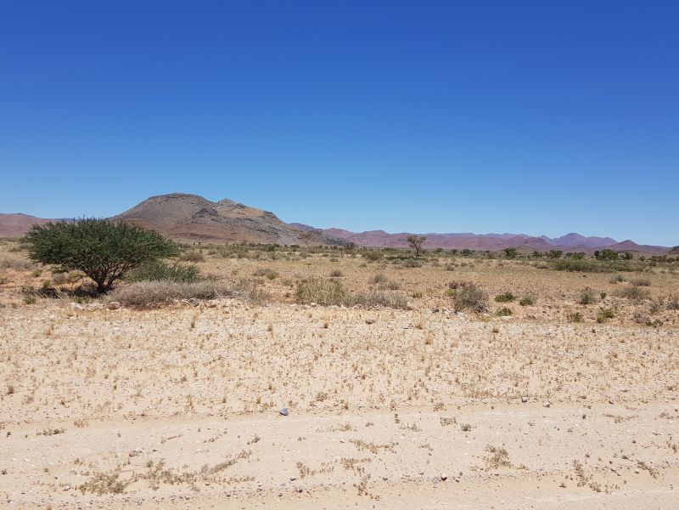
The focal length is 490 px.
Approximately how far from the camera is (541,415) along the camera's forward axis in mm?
7469

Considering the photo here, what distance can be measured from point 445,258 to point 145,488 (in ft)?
167

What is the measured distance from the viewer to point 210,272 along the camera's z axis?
27141 mm

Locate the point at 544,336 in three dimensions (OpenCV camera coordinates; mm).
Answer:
(5104, 2018, 12297)

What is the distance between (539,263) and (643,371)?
3980cm

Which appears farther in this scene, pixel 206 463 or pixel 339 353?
pixel 339 353

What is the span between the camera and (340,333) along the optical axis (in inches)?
460

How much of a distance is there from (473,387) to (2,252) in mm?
41248

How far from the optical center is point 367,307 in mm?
15844

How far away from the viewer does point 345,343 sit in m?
10.8

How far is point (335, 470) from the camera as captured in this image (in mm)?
5605

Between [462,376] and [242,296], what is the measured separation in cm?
871

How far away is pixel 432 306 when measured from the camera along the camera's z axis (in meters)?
17.3

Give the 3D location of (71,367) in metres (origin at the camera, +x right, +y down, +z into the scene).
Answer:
(-4.63, 1.95, 8.55)

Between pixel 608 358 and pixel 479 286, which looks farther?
pixel 479 286

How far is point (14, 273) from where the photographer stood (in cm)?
2433

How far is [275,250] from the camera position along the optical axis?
6144 centimetres

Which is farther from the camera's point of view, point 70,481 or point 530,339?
point 530,339

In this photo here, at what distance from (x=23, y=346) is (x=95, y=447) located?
4.84 metres

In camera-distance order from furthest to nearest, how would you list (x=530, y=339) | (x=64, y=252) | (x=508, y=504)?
(x=64, y=252), (x=530, y=339), (x=508, y=504)

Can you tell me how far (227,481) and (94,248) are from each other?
13947 millimetres

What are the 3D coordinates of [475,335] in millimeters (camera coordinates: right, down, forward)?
(3336, 1964, 12094)

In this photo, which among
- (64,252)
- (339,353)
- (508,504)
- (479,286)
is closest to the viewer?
(508,504)
